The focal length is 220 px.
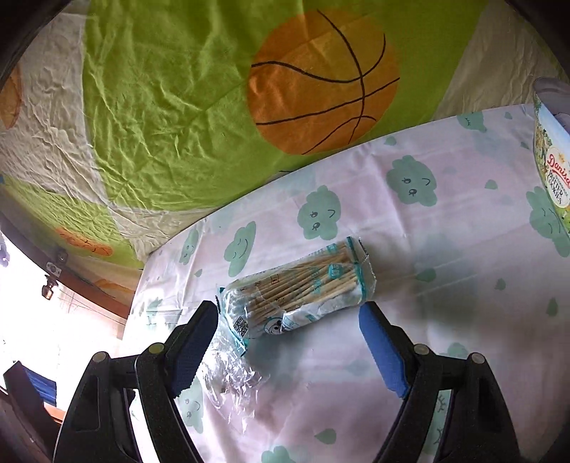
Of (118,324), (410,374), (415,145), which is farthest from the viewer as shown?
(118,324)

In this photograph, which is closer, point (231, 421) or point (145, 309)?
point (231, 421)

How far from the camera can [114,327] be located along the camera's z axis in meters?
0.644

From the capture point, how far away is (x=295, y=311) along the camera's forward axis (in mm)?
132

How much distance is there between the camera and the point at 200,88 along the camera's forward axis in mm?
137

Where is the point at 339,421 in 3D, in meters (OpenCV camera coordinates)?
(0.032, 0.107, 0.098)

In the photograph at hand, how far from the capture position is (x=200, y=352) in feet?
0.290

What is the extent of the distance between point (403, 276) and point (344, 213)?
0.267 ft

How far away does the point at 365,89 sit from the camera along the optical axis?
15.3 cm

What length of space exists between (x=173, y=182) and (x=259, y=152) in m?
0.110

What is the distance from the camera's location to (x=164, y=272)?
1.061 feet

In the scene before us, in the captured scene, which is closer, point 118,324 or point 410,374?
point 410,374

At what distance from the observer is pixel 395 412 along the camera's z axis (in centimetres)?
8.6

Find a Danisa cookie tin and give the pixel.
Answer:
(552,167)

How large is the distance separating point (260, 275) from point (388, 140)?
7.48 inches

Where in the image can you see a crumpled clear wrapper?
(232,381)

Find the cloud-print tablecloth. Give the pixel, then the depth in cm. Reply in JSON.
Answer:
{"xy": [427, 221], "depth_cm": 13.9}

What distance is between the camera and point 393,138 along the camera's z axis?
0.196 m

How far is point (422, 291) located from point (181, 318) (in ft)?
0.820

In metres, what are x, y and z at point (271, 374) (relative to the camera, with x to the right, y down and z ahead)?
(-0.011, 0.094, 0.139)
